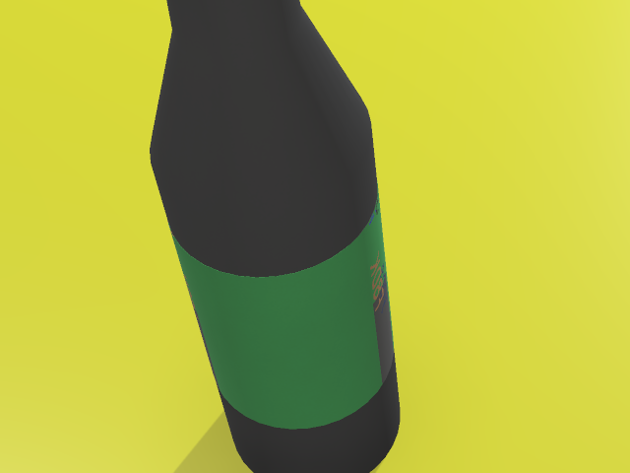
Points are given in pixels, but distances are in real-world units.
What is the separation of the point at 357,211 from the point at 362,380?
0.07 meters

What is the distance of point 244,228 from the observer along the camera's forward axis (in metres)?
0.31

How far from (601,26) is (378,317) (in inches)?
9.72

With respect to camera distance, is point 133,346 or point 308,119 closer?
point 308,119

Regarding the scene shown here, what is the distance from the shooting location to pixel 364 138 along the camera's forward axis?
318 millimetres

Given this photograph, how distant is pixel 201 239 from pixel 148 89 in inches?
9.80

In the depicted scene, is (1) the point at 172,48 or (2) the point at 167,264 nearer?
(1) the point at 172,48

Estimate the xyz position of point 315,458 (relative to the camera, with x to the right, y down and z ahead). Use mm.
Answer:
(0, 72, 393)

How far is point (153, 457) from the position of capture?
16.76 inches

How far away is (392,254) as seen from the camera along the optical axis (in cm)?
47.5

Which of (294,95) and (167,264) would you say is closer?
(294,95)

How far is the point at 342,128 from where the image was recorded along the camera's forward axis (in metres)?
0.31

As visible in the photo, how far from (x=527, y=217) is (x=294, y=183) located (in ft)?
0.65

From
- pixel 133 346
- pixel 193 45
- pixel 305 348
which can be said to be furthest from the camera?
pixel 133 346

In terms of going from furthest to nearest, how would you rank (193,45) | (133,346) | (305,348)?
(133,346), (305,348), (193,45)

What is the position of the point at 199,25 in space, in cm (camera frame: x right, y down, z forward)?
(-2.7, -4.9, 28.0)

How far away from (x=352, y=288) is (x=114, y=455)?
134 millimetres

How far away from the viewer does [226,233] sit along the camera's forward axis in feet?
1.02

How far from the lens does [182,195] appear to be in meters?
0.31

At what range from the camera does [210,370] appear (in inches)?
17.63

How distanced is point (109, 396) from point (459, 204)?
157 mm

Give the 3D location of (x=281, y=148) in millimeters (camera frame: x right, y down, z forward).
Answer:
(-8, -22, 298)

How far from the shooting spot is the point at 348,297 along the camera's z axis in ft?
1.12
